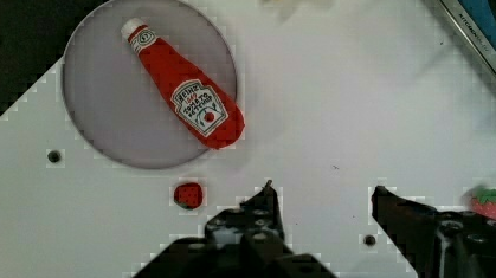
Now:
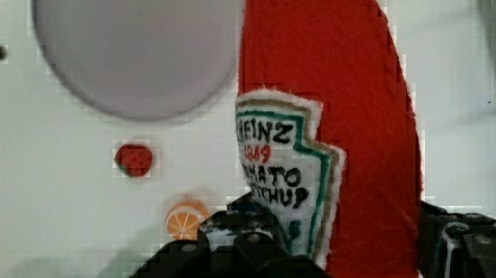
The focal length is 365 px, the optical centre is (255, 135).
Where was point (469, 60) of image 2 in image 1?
[373, 12]
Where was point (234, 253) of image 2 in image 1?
on the gripper
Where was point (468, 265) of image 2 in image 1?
on the gripper
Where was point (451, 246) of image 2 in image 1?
on the gripper
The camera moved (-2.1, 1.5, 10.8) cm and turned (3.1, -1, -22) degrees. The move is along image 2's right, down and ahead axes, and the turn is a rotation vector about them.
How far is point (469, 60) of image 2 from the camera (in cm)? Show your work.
Same point in image 1: (373, 12)
Lens distortion: small
With the camera's turn undone = (373, 12) rotated by (-3.1, 1, 22) degrees = (412, 86)
Shift in x = 412 - 469 = -57 px
Pixels from centre = 412 - 255 = 157 px
Depth = (focal length * move right - pixels from centre * move ahead) / shift = (365 * (-2.1) - 157 * 10.8) / (-57) = (-766.5 - 1695.6) / (-57) = -2462.1 / (-57) = 43.2 cm
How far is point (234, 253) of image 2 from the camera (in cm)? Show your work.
Same point in image 1: it moves with the camera, so can't triangulate
Depth by eye: about 11.0 cm
